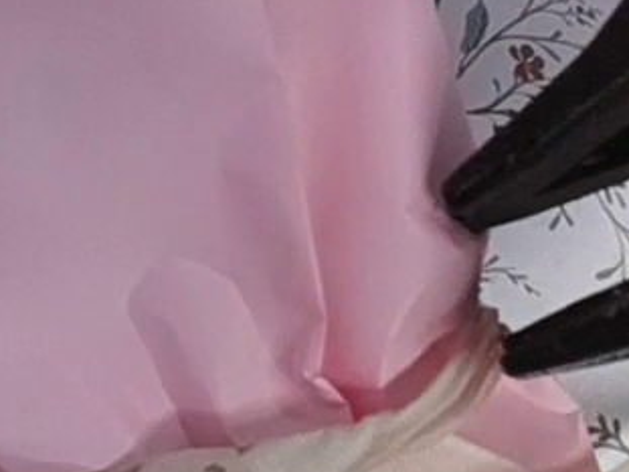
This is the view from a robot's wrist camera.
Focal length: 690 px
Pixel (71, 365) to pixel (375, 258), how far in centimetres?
4.5 cm
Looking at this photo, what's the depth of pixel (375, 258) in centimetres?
9.9 cm
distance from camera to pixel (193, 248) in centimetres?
9.5 cm
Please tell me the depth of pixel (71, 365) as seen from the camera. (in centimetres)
9.0 cm
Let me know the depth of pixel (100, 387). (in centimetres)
9.1 cm
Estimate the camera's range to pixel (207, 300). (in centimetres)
9.5 cm
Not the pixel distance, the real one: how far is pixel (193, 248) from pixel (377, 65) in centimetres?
4.0 cm
